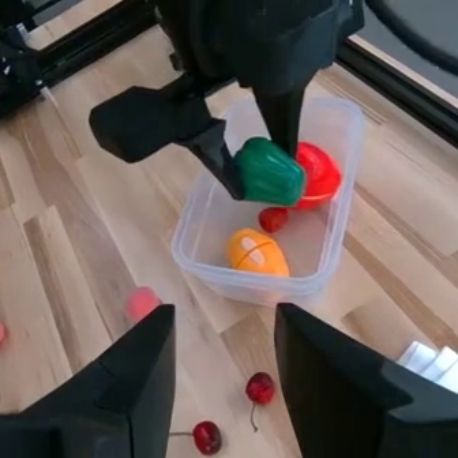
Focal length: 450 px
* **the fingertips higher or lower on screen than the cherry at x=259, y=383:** Higher.
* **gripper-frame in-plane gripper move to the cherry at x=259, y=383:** Right: 4 centimeters, then down: 16 centimeters.
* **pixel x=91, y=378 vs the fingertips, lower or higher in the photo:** Lower.
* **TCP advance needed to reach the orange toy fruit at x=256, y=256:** 24 centimeters.
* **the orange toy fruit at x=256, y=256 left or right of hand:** Right.
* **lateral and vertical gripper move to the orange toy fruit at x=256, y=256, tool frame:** Right: 4 centimeters, then down: 8 centimeters.
